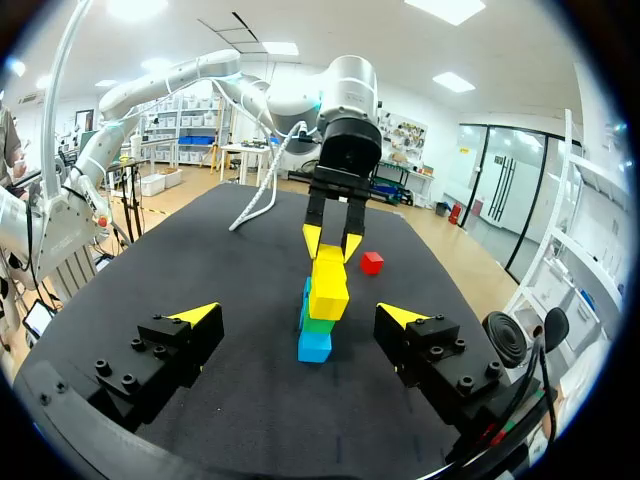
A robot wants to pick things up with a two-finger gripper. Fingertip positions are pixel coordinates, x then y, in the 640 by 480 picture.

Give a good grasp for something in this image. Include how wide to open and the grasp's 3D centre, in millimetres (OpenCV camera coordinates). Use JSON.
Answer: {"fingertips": [[361, 255], [387, 277]], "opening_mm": 79, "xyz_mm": [128, 63, 389]}

